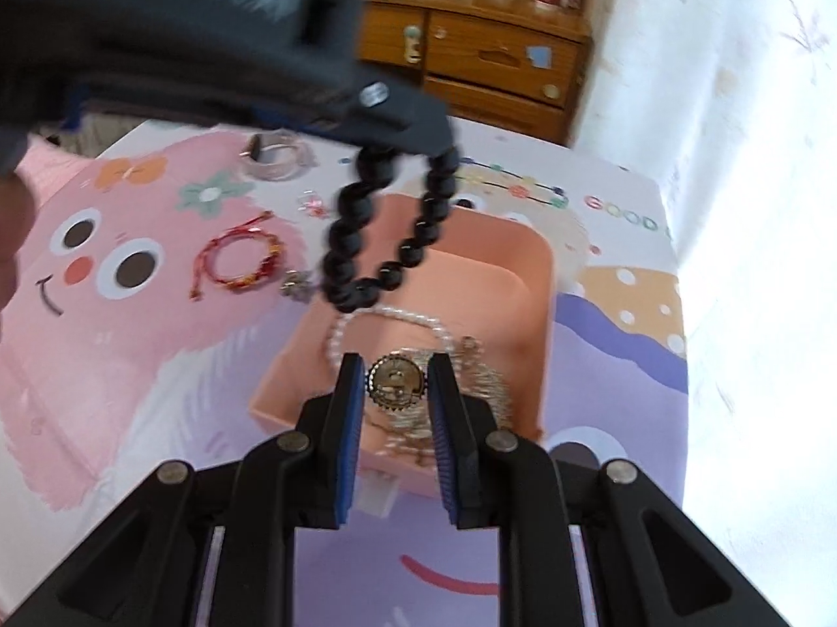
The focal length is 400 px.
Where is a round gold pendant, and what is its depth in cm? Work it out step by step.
Location: (396, 381)
Opposite edges: (372, 366), (417, 400)
Size in pixels = √((417 - 372)² + (400 - 366)²) = 56 px
Real size ≈ 1.9 cm
Depth = focal length × real size / size in pixels = 400 × 1.9 / 56 = 13.6 cm
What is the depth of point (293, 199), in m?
0.346
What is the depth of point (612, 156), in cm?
47.1
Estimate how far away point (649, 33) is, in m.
0.347
